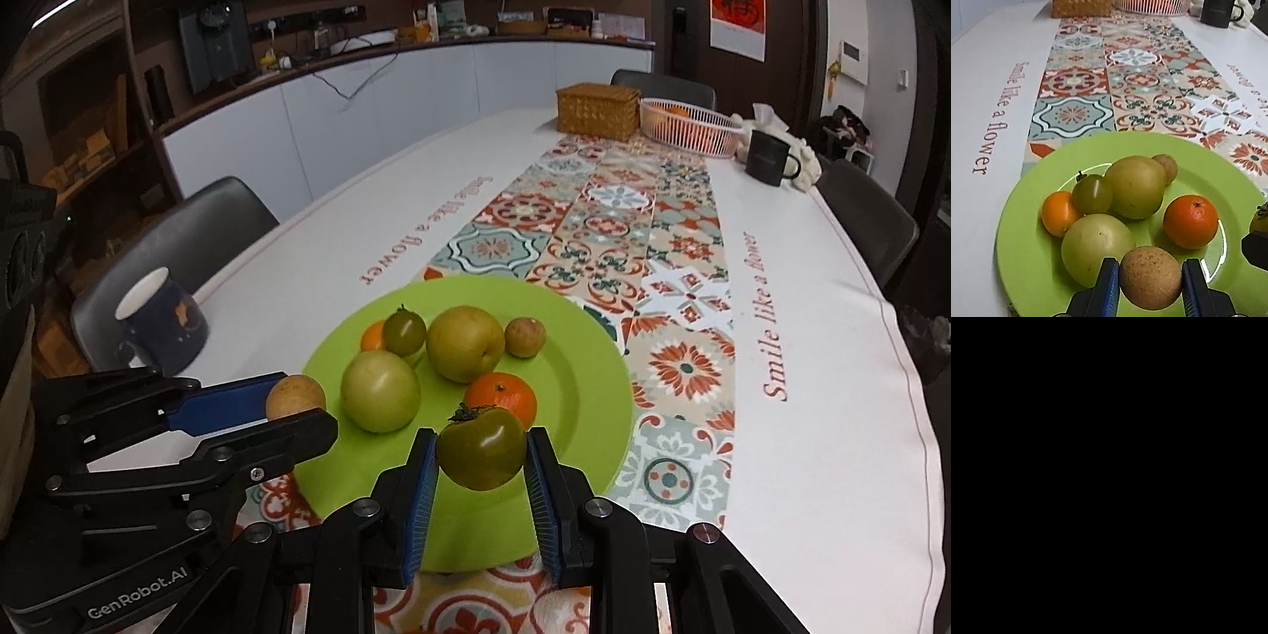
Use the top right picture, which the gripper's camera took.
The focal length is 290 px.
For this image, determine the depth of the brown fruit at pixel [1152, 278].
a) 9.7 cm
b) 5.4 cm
a

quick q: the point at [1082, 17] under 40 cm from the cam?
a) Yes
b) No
b

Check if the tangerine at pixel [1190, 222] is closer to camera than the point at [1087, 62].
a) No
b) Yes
b

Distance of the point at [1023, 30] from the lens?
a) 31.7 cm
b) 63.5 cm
b

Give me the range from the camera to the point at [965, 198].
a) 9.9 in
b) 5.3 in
a

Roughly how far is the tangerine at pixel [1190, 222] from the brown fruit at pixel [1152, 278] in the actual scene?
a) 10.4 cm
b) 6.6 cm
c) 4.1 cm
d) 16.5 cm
a

